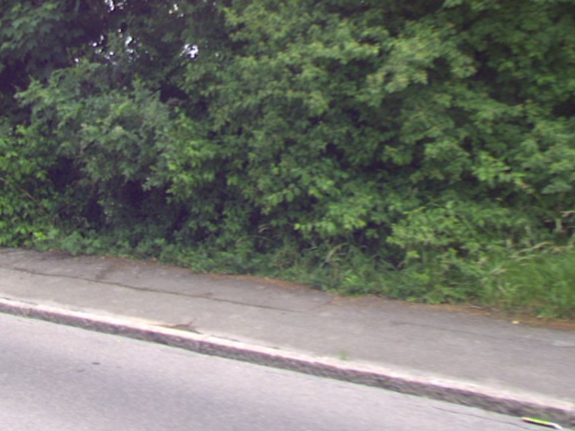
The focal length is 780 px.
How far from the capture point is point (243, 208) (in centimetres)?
818

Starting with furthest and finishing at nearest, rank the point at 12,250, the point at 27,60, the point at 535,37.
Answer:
the point at 27,60
the point at 12,250
the point at 535,37

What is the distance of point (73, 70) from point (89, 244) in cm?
205

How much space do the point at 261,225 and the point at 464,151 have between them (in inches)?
86.4

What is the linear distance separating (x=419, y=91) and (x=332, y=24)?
0.96 meters

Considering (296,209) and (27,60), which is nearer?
(296,209)

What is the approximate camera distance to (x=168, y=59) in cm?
901

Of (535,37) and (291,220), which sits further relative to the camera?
(291,220)

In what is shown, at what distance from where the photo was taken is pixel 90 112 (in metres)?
8.58

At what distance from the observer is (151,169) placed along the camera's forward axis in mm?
8580

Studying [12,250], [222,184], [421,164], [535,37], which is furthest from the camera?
[12,250]

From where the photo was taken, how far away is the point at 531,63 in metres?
7.39

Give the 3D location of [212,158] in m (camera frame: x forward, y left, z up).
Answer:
(8.07, 0.76, 0.55)

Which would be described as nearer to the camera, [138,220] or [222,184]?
[222,184]

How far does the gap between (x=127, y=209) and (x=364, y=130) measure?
3.12m

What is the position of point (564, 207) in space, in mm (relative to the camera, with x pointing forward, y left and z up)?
(7189, -2206, 92)

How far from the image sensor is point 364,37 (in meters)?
7.06

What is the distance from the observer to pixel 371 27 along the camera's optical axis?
730 centimetres

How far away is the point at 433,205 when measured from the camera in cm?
747

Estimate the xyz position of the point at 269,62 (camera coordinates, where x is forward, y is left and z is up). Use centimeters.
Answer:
(740, 17, 139)

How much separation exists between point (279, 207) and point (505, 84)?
2.38m

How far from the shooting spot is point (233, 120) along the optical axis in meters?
8.62

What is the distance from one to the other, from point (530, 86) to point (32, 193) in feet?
18.7
